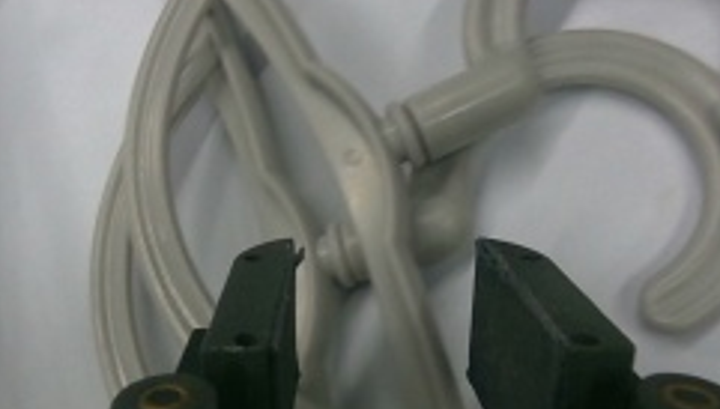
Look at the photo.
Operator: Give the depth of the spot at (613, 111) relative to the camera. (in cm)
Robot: 13.1 cm.
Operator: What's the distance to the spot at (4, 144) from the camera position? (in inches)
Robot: 6.7 in.
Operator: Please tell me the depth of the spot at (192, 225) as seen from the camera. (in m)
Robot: 0.147 m.
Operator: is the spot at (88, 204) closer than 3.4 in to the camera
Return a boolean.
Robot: False
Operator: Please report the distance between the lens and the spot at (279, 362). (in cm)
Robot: 7.4 cm.
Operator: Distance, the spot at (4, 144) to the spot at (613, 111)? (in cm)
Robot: 15.0 cm.
